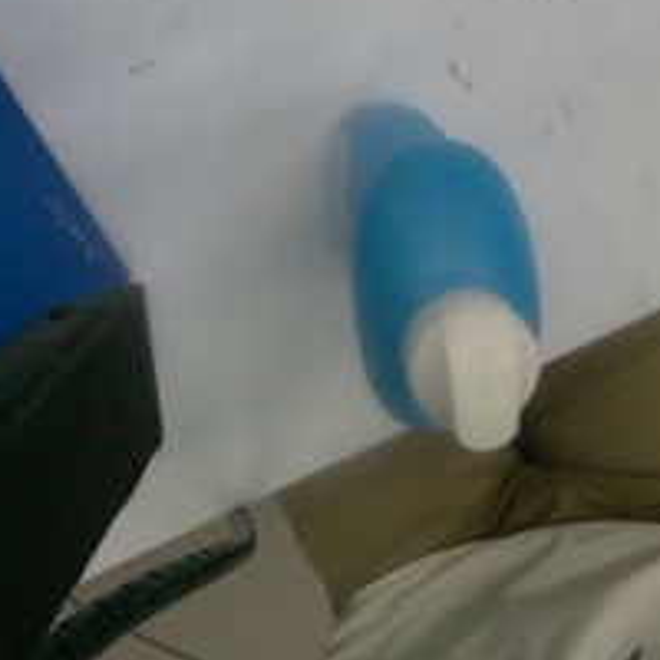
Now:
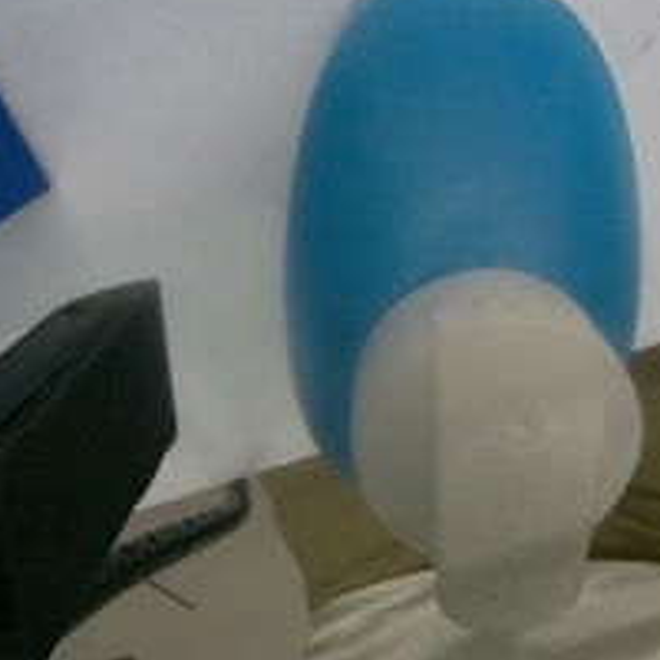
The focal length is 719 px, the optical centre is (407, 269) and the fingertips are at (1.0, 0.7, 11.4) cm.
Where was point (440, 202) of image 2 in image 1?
[433, 250]
